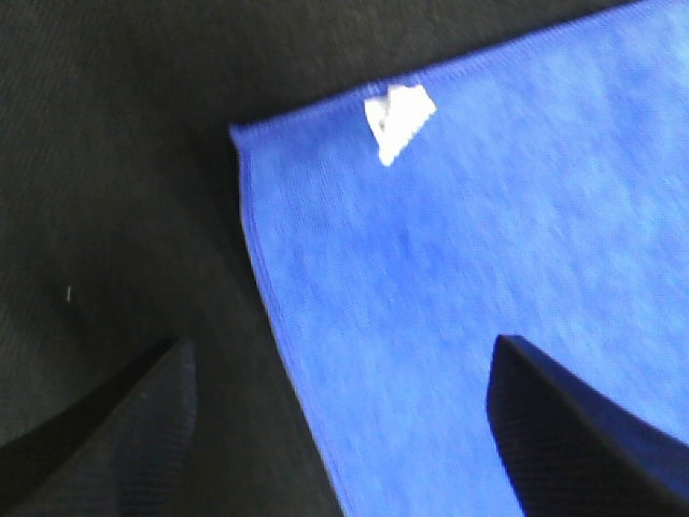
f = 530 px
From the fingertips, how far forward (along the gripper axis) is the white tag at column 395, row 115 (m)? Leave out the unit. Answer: 0.100
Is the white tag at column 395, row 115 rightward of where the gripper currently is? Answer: Yes.
